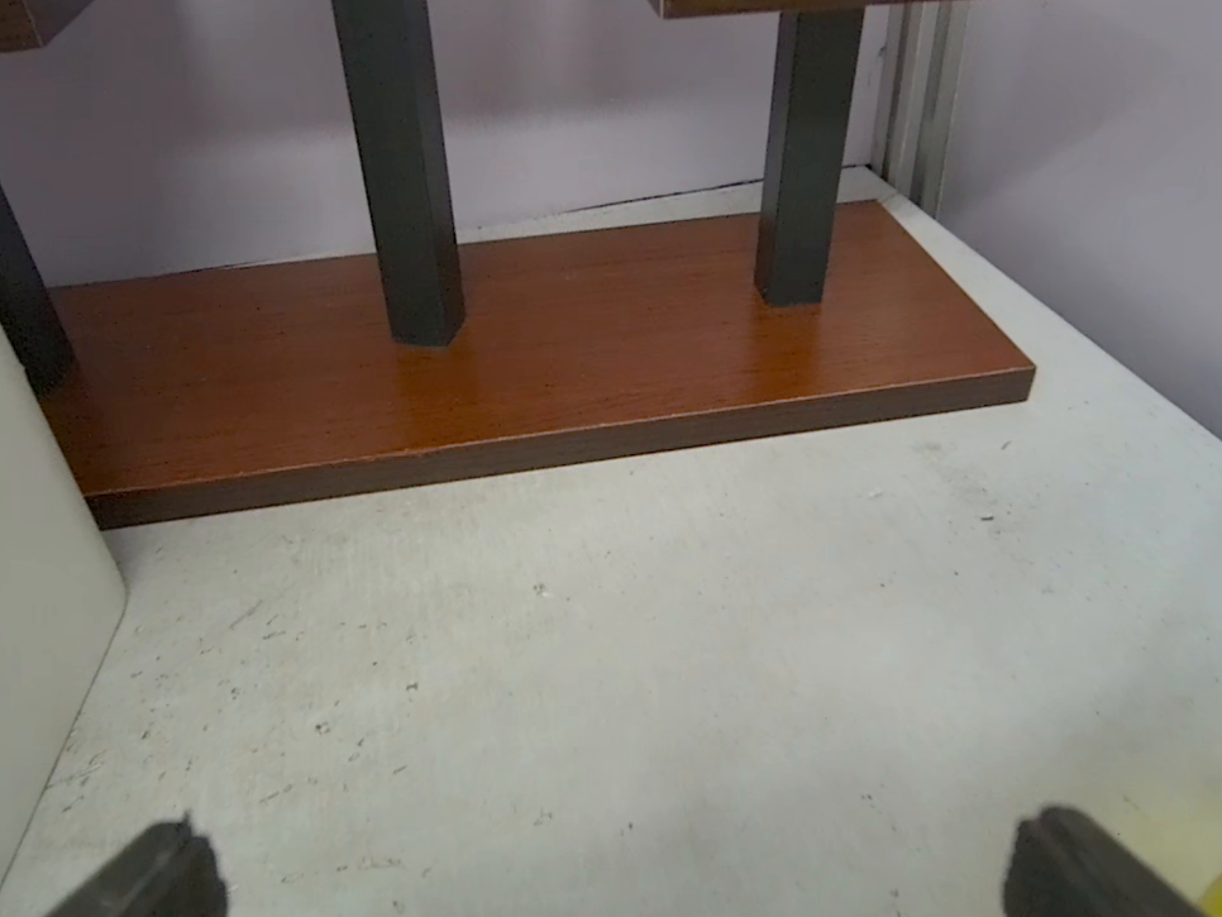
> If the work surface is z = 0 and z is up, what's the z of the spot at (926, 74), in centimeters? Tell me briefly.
Its height is 6.4 centimeters.
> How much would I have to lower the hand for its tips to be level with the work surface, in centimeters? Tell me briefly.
I'd estimate 11.1 centimeters.
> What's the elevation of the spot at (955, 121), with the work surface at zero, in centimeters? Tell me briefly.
It's 4.2 centimeters up.
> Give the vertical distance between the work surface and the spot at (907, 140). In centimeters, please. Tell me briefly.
It's 3.0 centimeters up.
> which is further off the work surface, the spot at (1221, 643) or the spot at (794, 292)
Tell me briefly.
It's the spot at (794, 292).
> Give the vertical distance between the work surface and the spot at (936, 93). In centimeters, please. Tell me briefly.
It's 5.5 centimeters up.
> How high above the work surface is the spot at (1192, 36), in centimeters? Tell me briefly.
Its height is 11.6 centimeters.
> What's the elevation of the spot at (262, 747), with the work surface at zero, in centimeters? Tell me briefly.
It's 0.0 centimeters up.
